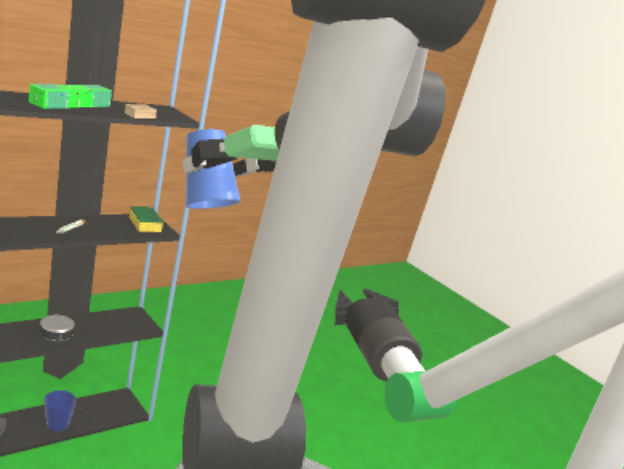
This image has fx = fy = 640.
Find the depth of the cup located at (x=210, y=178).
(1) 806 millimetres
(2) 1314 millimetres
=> 1
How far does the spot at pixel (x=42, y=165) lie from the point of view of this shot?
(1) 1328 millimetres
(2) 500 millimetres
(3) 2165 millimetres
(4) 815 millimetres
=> 3
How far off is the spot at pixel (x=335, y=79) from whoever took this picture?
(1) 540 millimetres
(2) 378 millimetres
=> 2
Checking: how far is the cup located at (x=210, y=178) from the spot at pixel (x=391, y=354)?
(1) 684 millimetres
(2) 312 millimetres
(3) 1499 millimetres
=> 2
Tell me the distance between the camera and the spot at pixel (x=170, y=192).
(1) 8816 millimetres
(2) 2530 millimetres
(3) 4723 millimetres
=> 2
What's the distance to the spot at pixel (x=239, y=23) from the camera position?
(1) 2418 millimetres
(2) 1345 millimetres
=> 1
